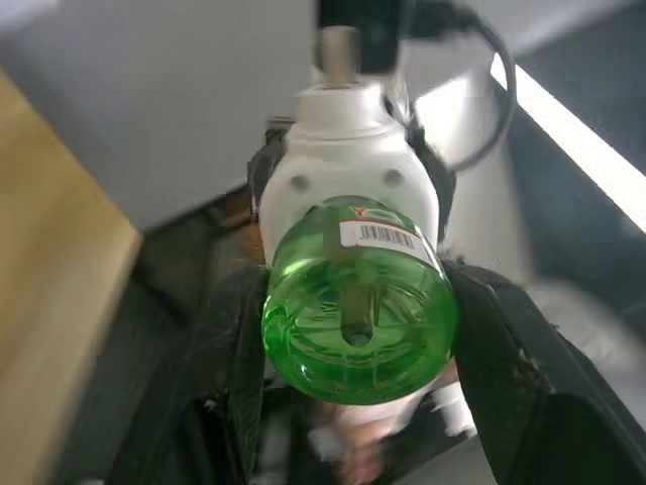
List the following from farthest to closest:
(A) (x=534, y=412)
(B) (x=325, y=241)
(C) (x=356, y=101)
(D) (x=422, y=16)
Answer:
(D) (x=422, y=16), (C) (x=356, y=101), (B) (x=325, y=241), (A) (x=534, y=412)

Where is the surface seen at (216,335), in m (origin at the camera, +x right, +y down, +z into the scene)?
(-0.018, 0.017, 0.069)

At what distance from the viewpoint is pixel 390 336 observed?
0.080m

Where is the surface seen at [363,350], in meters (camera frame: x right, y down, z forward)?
(0.009, 0.023, 0.082)

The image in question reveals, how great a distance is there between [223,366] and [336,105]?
0.074 meters

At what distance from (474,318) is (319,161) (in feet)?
0.189

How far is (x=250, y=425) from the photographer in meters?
0.073

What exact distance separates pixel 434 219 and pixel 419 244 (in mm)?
34

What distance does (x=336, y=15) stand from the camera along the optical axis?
0.576ft

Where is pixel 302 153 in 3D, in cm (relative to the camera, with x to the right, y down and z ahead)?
(-0.5, -2.3, 11.1)

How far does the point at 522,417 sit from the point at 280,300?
0.046 metres

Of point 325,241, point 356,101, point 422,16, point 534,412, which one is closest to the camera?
point 534,412

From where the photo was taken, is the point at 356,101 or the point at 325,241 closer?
the point at 325,241

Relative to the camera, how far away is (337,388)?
8.4 centimetres

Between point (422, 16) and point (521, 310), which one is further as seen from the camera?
point (422, 16)

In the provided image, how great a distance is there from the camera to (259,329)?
3.24 inches

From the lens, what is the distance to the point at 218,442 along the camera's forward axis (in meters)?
0.060

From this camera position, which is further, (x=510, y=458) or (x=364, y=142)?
(x=364, y=142)

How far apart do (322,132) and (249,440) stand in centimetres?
7.7

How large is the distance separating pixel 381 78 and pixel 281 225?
0.363 ft

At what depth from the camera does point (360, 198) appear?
0.111 metres

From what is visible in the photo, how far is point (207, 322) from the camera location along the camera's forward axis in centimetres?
7.2

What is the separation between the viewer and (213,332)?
0.228 ft
